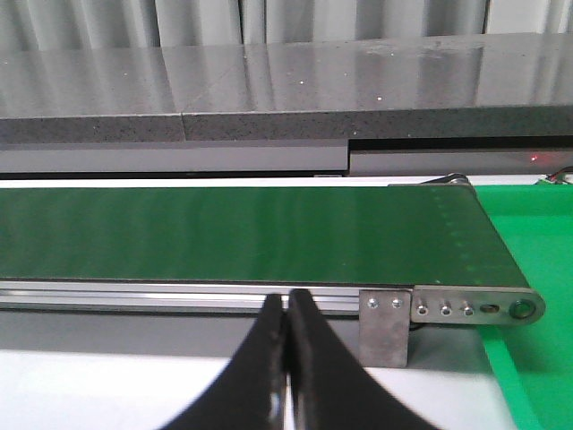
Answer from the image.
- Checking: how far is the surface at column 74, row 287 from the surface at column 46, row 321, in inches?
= 3.8
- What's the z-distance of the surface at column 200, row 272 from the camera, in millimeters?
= 315
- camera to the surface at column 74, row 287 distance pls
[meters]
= 0.317
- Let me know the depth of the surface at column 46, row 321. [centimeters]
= 38.4
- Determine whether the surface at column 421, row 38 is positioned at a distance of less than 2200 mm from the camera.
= Yes.
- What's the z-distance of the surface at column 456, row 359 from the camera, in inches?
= 12.7
